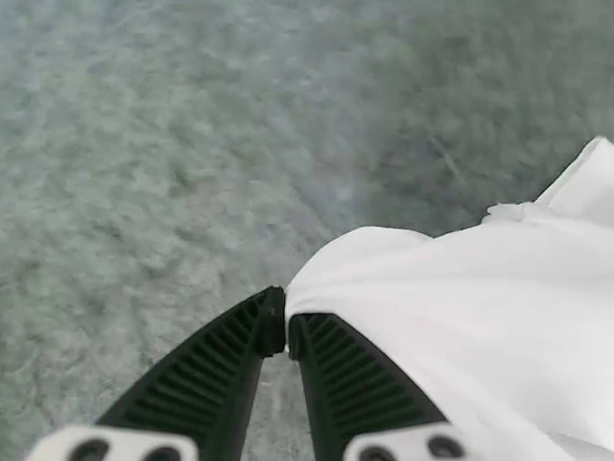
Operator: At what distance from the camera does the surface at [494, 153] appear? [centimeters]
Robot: about 23 centimeters
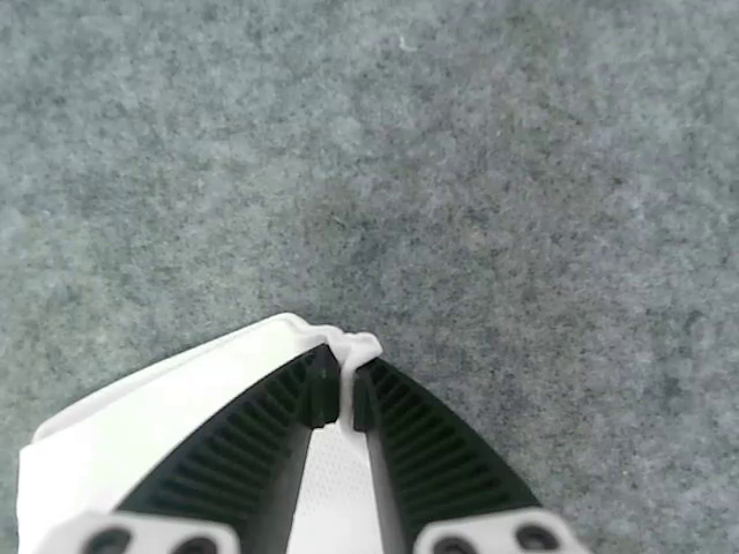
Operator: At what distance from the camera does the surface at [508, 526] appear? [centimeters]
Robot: about 8 centimeters
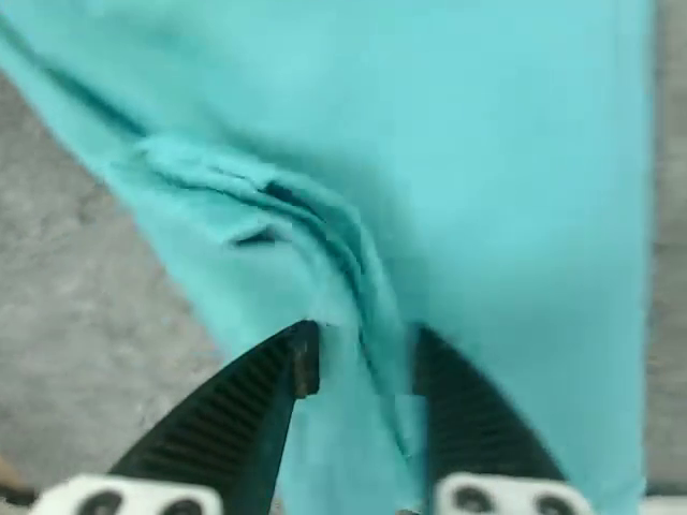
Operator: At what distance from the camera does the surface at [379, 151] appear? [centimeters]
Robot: about 13 centimeters
